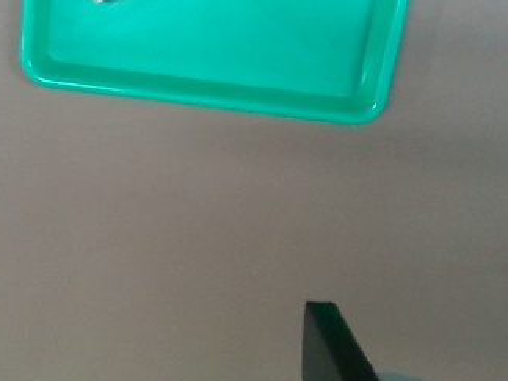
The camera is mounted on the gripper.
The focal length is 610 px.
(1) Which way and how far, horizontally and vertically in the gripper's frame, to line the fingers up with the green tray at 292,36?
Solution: right: 130 millimeters / up: 92 millimeters
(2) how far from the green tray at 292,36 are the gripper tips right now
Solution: 442 millimeters
